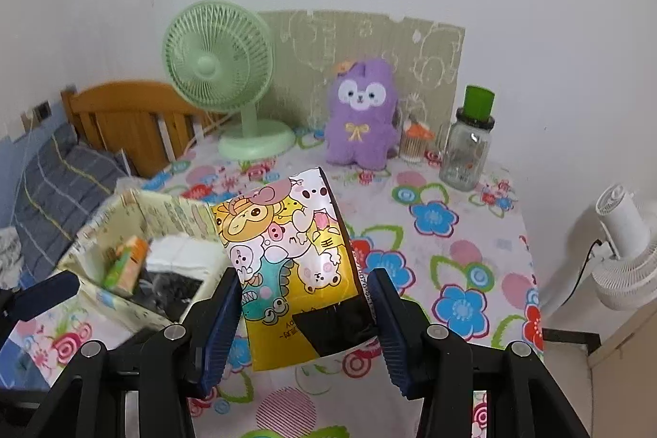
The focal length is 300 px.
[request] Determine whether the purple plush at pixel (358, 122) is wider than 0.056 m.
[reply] yes
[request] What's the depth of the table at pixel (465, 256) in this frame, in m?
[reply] 0.371 m
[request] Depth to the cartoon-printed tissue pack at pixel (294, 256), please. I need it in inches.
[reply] 4.1 in
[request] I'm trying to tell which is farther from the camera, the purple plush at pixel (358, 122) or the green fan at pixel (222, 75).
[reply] the purple plush
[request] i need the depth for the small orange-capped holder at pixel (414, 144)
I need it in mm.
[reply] 544 mm
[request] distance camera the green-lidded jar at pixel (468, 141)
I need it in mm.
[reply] 439 mm
